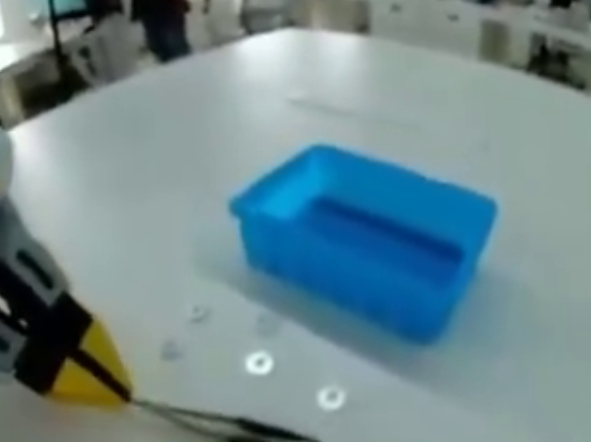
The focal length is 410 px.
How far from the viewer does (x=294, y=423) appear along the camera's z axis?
0.679 ft

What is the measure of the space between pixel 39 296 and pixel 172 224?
7.35 inches

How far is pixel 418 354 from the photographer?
0.797 feet

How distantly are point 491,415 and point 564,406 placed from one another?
0.056 metres

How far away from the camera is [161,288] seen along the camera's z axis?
0.295 m

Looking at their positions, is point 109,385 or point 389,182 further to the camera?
point 389,182

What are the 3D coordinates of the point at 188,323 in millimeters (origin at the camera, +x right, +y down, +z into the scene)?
(-74, 70, 267)

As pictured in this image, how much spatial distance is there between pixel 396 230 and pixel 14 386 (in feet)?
1.067

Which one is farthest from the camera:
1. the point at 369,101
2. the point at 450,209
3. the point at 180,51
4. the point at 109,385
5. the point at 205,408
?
the point at 180,51

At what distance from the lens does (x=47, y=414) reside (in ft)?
0.664

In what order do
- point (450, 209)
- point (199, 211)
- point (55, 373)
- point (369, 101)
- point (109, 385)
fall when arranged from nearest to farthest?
point (55, 373)
point (109, 385)
point (450, 209)
point (199, 211)
point (369, 101)

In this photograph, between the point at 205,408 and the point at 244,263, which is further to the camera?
the point at 244,263

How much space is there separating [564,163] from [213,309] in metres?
0.486

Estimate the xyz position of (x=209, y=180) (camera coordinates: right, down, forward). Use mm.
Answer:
(-90, -43, 423)

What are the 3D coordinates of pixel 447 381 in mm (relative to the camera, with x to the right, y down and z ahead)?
(94, 97, 225)

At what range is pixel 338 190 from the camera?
36.5 cm

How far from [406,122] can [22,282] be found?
50.0 cm

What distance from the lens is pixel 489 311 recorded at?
10.61 inches

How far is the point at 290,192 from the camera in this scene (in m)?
0.343

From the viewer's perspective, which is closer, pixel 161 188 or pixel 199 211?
pixel 199 211

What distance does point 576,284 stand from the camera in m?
0.286

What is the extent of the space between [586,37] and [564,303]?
2.510 m

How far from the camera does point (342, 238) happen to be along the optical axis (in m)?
0.334
